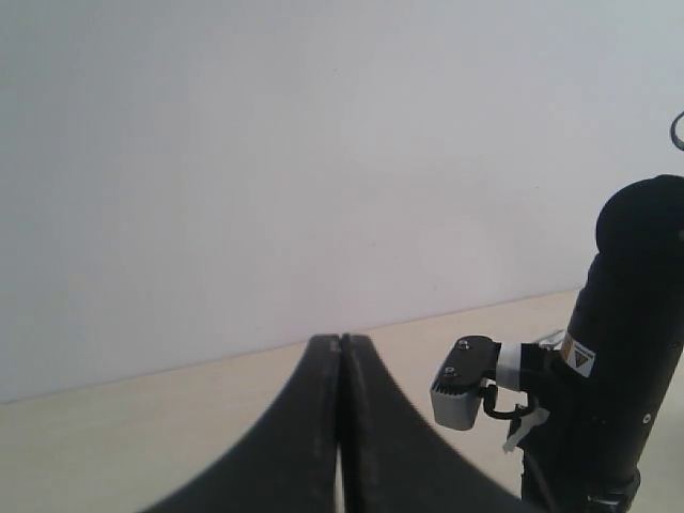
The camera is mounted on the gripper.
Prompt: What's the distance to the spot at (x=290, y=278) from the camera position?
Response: 26.8 inches

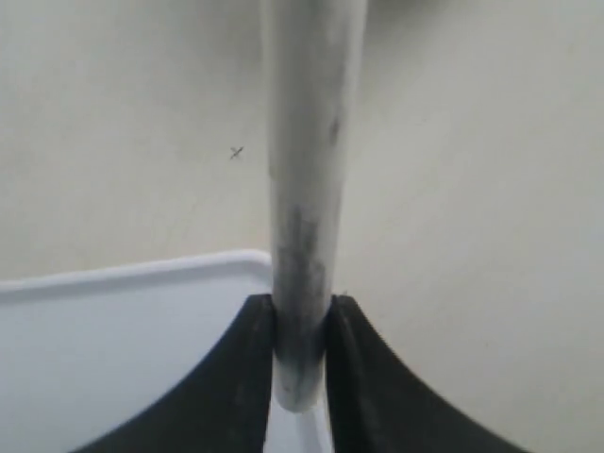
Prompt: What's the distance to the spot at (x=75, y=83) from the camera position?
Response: 10.2 inches

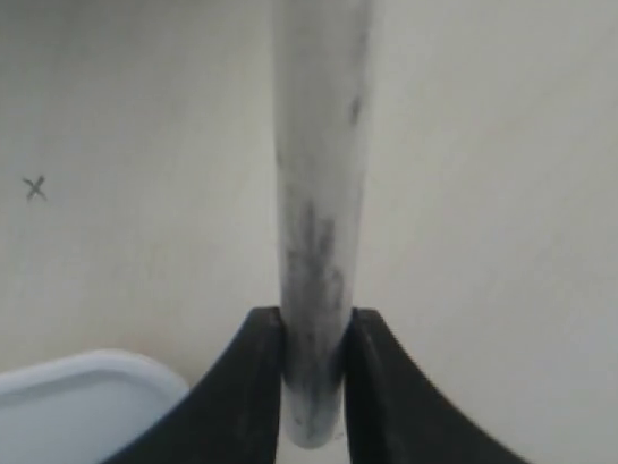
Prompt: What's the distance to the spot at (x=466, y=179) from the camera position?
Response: 6.5 inches

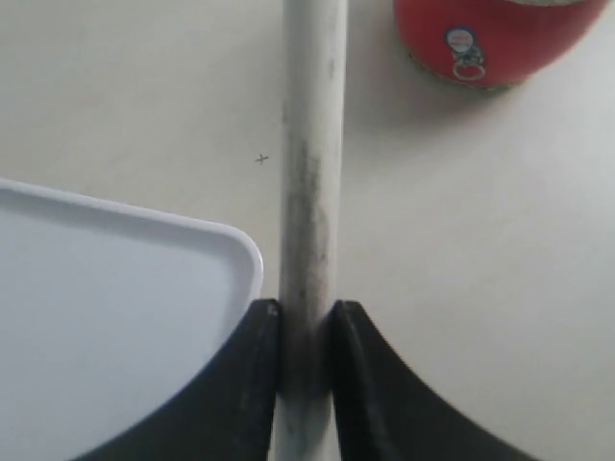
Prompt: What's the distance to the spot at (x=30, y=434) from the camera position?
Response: 10.7 inches

